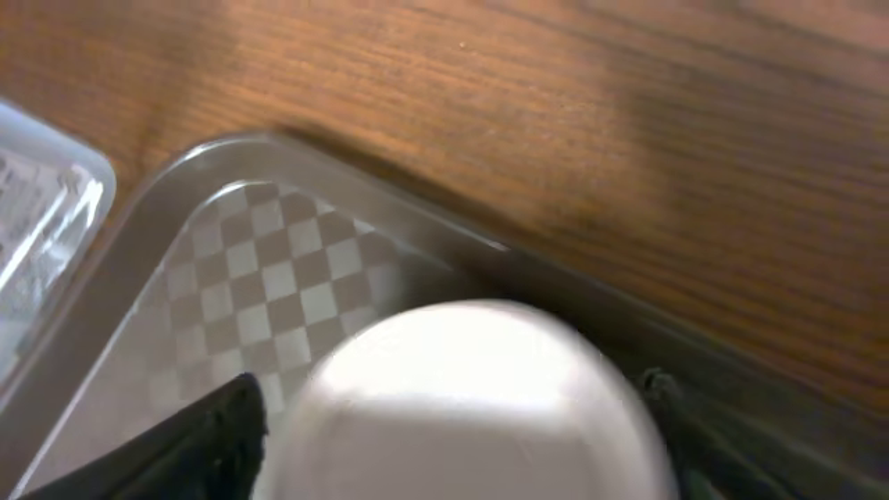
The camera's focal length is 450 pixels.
### Which half of the photo, left or right, would you crop off to keep the part of the brown serving tray at (266, 264)?
right

### Would the centre of the photo get closer to the brown serving tray at (266, 264) if the brown serving tray at (266, 264) were nudged slightly leftward?
no

